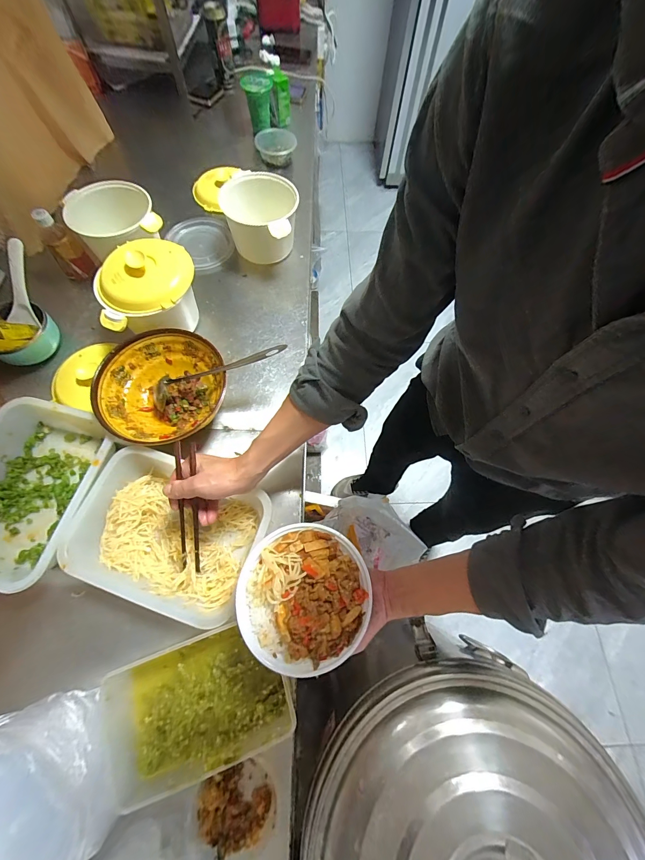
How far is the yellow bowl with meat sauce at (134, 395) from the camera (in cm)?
61.0
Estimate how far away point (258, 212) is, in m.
0.694
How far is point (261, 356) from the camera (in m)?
0.565
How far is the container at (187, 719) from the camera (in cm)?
44.8
